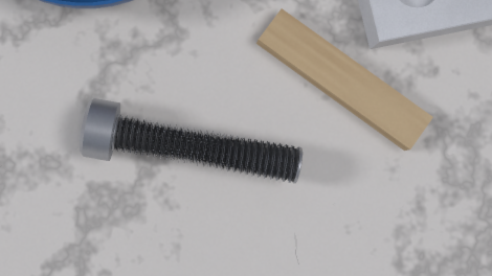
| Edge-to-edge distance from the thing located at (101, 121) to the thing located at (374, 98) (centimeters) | 3 |
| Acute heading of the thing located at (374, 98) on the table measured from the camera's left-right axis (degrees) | 36 |
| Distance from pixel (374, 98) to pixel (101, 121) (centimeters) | 12 |
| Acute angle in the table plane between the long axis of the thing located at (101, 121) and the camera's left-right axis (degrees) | 10 |
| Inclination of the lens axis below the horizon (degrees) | 82 |
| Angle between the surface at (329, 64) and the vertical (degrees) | 90 |
